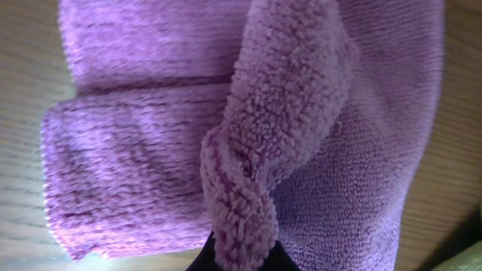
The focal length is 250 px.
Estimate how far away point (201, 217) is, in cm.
10.8
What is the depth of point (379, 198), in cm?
13.5
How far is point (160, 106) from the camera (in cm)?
10.6
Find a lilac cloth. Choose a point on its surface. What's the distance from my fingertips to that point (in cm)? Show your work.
Where the fingertips would meet: pixel (238, 224), depth ≈ 9.5 cm
Lilac cloth: pixel (318, 134), depth ≈ 9.4 cm
Ahead = object depth - fingertip depth = 9.4 - 9.5 = -0.1 cm
Right of the fingertips ≈ 3.1 cm
Down from the fingertips ≈ -3.5 cm
Distance = √(ahead² + right² + down²) = √((-0.1)² + 3.1² + (-3.5)²) = 4.7 cm
